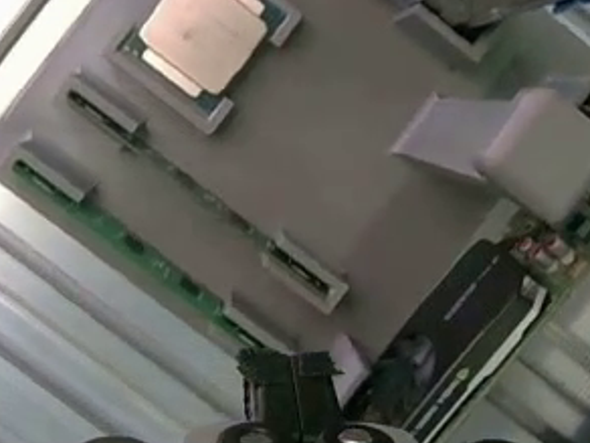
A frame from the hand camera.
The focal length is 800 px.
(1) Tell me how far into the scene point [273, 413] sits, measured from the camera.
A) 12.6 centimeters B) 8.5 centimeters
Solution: A
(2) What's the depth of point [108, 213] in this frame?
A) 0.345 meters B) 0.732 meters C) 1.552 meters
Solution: A
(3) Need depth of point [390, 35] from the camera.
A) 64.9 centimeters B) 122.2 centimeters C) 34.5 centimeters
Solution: C
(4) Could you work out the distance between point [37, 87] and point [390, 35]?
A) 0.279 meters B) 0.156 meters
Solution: B
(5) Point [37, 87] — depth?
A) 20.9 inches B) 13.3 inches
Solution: B
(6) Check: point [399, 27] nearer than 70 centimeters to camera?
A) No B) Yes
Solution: B
